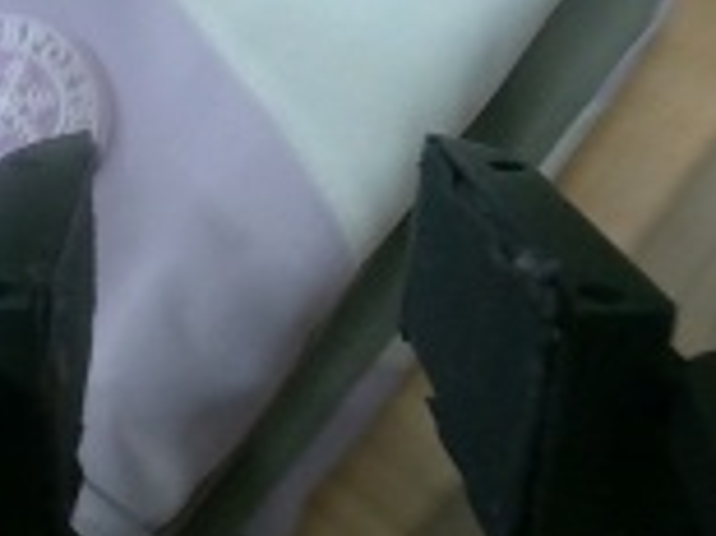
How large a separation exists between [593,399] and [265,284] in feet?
0.143

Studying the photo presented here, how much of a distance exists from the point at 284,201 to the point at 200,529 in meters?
0.066

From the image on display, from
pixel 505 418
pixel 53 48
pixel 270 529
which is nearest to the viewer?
pixel 505 418

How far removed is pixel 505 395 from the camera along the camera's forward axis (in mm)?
83

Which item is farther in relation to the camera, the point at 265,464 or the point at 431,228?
the point at 265,464

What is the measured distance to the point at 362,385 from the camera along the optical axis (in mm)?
174

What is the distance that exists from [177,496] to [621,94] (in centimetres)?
14.2

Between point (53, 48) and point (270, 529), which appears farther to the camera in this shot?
point (270, 529)

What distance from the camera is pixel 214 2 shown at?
13.1 centimetres

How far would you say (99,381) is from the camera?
0.331ft

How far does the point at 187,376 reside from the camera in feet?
0.337

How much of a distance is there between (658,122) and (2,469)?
164 mm

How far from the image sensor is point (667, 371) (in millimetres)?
77

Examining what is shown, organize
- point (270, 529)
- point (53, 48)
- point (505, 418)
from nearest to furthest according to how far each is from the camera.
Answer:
point (505, 418) → point (53, 48) → point (270, 529)

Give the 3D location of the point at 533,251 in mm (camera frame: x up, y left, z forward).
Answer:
(1, -13, 81)

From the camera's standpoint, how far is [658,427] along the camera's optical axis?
0.078 m

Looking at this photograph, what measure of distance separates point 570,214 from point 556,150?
0.102 meters

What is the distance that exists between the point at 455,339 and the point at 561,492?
1.7 centimetres

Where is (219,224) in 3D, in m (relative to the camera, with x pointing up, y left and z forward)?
(0.005, 0.016, 0.113)

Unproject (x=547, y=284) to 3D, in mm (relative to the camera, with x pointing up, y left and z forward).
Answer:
(-1, -13, 79)

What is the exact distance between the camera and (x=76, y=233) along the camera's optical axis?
0.082m

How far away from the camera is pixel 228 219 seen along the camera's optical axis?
114 mm
